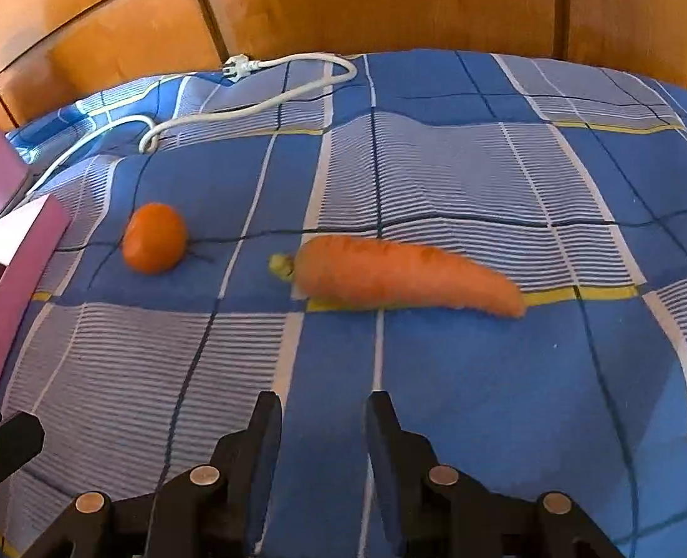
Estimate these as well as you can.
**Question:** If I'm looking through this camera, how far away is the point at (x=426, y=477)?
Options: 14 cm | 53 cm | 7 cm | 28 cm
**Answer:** 7 cm

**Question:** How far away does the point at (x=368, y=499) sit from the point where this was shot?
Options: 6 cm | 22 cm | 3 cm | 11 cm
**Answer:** 11 cm

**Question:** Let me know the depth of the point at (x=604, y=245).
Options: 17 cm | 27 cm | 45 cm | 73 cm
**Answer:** 17 cm

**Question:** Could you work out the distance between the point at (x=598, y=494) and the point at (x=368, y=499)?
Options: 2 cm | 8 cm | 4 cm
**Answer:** 8 cm

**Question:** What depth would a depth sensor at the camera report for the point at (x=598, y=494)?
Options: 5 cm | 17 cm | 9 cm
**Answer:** 9 cm

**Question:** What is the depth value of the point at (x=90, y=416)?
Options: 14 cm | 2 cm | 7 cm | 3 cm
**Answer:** 14 cm

